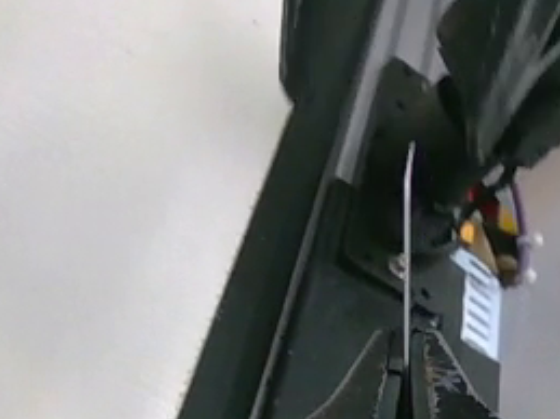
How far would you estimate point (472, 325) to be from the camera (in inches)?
19.14

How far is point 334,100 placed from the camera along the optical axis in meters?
0.54

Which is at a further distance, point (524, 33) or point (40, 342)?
point (40, 342)

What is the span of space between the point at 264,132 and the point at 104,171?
0.362 ft

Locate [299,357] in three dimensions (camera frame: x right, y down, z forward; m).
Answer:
(0.010, 0.070, 0.402)

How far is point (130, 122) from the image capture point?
0.43 m

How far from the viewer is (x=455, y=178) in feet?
1.56

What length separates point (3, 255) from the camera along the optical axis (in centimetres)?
35.2

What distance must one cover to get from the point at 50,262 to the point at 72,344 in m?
0.04

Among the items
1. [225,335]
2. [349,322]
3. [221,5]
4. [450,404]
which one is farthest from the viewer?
[221,5]

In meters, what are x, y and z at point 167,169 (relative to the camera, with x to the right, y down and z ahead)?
(-0.053, -0.019, 0.427)

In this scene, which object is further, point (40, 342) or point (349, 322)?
point (349, 322)

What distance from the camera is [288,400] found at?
1.261 ft

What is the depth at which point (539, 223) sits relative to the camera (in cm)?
60.2

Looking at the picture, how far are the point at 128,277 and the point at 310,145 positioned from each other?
162 millimetres

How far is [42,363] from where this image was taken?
33.5 centimetres

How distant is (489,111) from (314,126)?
1.106ft

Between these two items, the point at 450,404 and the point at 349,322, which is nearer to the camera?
the point at 450,404

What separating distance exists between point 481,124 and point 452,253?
1.108 ft

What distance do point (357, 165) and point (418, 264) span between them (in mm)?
71

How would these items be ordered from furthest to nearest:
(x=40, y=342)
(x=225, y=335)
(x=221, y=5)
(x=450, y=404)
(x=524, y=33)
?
1. (x=221, y=5)
2. (x=225, y=335)
3. (x=40, y=342)
4. (x=524, y=33)
5. (x=450, y=404)

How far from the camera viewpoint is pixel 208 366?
37.7cm

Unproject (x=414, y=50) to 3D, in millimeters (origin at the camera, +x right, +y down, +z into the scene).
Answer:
(100, -117, 626)
